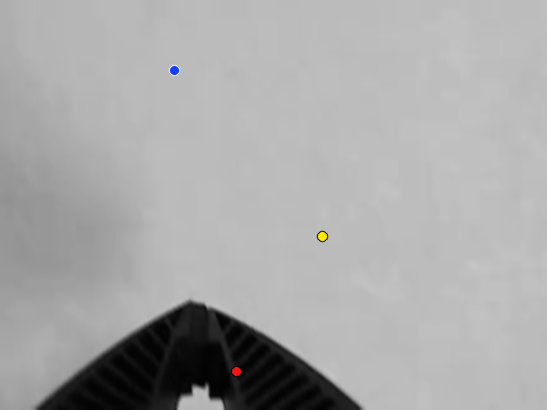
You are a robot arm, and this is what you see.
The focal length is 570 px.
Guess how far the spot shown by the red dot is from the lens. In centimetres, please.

10.4 centimetres.

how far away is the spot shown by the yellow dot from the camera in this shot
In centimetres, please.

16.4 centimetres.

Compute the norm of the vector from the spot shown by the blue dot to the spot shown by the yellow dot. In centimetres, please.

6.2 centimetres.

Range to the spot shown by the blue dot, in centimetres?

15.9 centimetres.

